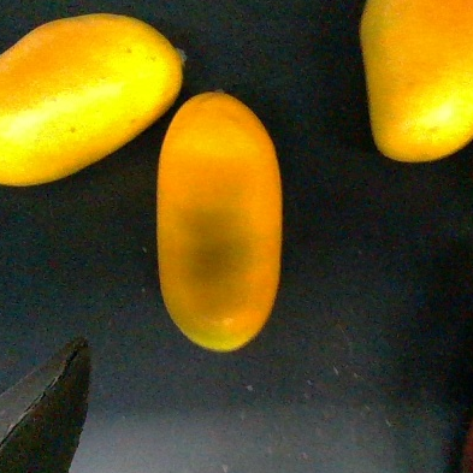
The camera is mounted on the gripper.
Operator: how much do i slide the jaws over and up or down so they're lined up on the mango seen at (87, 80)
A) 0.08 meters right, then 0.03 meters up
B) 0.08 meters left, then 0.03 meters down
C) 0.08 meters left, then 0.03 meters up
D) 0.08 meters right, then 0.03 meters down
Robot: C
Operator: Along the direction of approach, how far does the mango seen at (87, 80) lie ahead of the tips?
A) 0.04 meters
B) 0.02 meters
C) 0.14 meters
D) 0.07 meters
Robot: C
